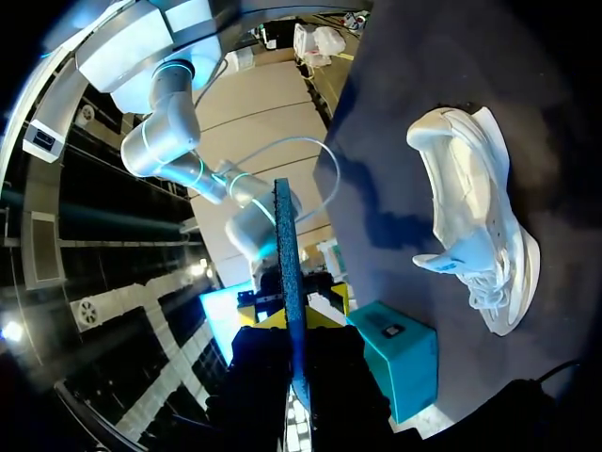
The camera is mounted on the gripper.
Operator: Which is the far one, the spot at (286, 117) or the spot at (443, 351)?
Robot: spot at (286, 117)
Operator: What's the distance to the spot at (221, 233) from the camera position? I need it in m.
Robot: 2.1
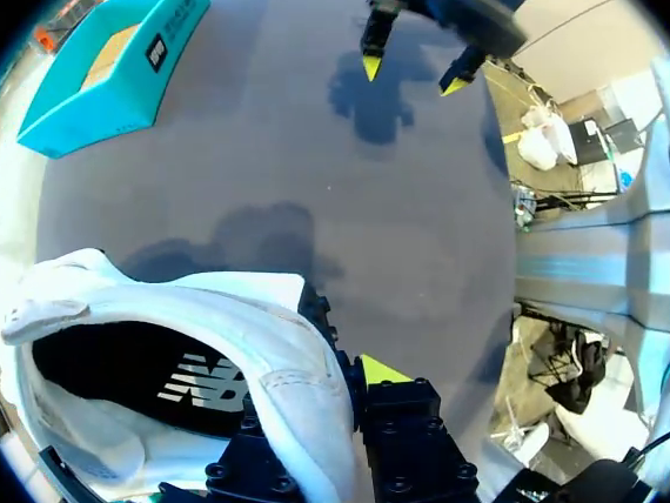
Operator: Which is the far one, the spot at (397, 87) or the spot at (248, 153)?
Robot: spot at (397, 87)
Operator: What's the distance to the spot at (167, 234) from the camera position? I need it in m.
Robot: 0.3
